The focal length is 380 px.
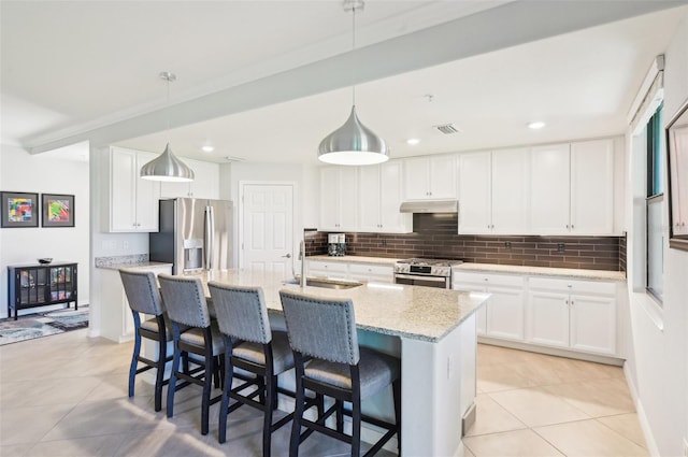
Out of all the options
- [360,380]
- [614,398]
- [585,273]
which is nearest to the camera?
[360,380]

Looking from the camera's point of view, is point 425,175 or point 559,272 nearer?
point 559,272

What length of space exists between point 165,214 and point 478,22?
4.20 metres

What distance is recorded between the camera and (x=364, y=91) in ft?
8.76

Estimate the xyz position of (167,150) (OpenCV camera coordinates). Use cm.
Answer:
(-149, -66, 322)

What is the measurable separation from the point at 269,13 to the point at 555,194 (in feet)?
11.4

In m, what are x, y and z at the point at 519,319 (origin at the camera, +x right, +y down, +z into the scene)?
(1.89, 0.98, 4.11)

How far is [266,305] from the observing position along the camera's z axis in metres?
2.26

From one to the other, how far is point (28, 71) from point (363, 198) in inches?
151

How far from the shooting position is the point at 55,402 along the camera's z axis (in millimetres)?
2979

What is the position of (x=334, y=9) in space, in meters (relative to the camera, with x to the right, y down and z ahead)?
(-0.05, -1.25, 2.19)

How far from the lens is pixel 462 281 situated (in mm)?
4434

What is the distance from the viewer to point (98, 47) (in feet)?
8.73

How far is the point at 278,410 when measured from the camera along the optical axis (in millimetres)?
2775

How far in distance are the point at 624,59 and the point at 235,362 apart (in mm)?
2861

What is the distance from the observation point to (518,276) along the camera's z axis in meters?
4.14

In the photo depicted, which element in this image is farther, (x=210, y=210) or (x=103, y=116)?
(x=210, y=210)

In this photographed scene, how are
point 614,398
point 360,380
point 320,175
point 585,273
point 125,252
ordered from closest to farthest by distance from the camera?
point 360,380 → point 614,398 → point 585,273 → point 125,252 → point 320,175

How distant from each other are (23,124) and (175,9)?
3802mm

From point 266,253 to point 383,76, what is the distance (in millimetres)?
3797

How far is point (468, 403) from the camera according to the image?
8.43 ft

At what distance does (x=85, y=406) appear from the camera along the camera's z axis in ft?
9.47

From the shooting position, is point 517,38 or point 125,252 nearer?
point 517,38
